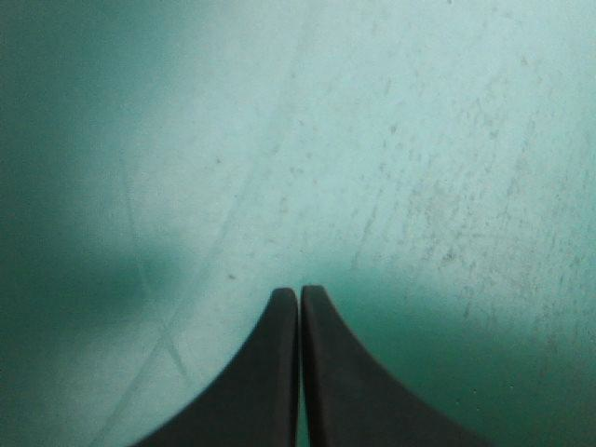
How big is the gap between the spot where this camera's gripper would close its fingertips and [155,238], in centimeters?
9.0

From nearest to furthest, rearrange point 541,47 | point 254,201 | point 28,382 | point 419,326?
1. point 28,382
2. point 254,201
3. point 419,326
4. point 541,47

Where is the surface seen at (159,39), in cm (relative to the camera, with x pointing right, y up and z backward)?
(-5.5, 6.6, -18.9)

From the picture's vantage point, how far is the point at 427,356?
24.9cm

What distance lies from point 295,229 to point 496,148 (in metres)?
0.14

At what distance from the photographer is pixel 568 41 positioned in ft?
1.01

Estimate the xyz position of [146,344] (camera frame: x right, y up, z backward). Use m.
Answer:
(-0.059, -0.057, -0.185)

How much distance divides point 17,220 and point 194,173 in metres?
0.07

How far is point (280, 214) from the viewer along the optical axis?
8.34 inches

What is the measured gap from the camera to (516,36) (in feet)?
0.94

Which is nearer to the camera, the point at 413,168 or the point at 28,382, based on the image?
the point at 28,382

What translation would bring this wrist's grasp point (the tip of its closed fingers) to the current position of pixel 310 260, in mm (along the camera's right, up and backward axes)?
(6, 3, -98)

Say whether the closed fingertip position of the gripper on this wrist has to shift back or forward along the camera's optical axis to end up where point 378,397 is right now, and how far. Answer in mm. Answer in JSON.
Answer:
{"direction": "back", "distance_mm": 50}

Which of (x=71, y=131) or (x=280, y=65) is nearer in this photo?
(x=71, y=131)

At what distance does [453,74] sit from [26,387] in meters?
0.25

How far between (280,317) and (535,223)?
245 millimetres

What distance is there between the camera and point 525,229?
286 millimetres

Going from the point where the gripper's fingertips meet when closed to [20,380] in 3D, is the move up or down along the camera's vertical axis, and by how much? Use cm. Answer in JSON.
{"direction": "down", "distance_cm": 3.3}

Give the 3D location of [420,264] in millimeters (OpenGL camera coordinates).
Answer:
(68, -35, -248)

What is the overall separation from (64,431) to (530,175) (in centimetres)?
27.8

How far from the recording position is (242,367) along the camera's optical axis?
80 millimetres

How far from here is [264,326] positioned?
0.10 metres

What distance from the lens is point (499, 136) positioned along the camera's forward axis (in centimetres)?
27.7

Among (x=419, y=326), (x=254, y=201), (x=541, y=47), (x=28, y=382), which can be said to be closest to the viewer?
(x=28, y=382)

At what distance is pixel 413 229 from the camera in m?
0.25

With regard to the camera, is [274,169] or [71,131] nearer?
[71,131]

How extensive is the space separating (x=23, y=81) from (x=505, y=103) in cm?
25.1
